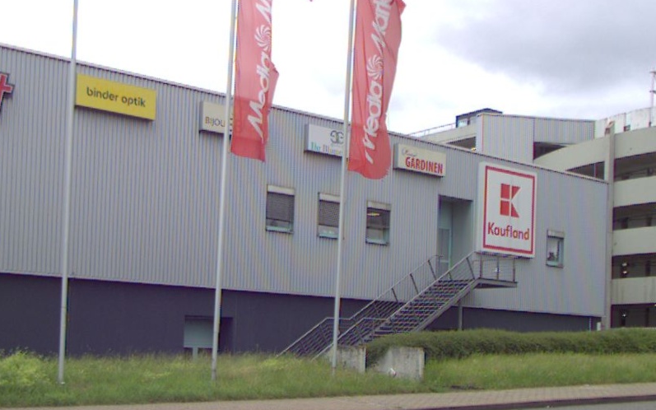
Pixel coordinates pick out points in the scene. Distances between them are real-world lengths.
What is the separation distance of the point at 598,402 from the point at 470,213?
2249 centimetres

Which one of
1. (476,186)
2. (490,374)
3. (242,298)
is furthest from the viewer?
(476,186)

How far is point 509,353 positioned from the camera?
81.0 ft

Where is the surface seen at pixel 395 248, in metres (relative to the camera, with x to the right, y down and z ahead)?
(2.81, 1.85, 36.23)

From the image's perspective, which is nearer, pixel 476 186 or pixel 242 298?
pixel 242 298

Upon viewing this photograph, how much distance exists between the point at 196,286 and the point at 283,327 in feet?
14.2

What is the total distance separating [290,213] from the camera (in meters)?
32.4

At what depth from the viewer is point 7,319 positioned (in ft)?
80.4

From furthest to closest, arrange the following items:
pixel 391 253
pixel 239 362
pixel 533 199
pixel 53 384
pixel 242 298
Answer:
pixel 533 199
pixel 391 253
pixel 242 298
pixel 239 362
pixel 53 384

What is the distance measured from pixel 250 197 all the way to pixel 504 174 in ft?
49.3

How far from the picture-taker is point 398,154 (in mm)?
36425

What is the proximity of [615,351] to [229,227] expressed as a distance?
44.7 ft

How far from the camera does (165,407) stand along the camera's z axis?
13457 mm

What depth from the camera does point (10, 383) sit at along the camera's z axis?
13.7 meters

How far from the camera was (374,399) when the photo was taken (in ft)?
52.0

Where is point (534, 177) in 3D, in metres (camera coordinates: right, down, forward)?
(10.02, -1.17, 43.19)

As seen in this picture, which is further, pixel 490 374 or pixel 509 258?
pixel 509 258

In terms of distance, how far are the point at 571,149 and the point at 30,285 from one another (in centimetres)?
4054

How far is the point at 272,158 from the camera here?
32.1m

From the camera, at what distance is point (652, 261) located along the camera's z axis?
56.0 meters

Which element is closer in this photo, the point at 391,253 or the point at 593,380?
the point at 593,380

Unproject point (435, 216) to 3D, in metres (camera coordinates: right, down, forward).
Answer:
(4.87, 0.62, 39.83)

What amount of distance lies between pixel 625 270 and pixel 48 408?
166 ft
